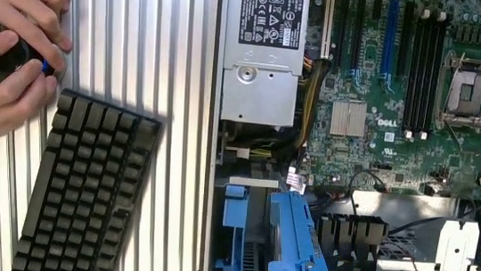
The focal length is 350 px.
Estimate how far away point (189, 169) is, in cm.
48.2
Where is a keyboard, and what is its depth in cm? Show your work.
Position in the image: (101, 144)
Edge pixels: (23, 228), (118, 257)
Size in pixels = √((118 - 23)² + (257 - 228)²) = 99 px
Real size ≈ 12.3 cm
Distance = focal length × real size / size in pixels = 350 × 12.3 / 99 = 43.5 cm
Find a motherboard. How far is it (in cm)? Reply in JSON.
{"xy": [424, 102], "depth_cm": 46.3}
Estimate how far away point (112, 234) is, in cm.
45.1
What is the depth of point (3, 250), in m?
0.478
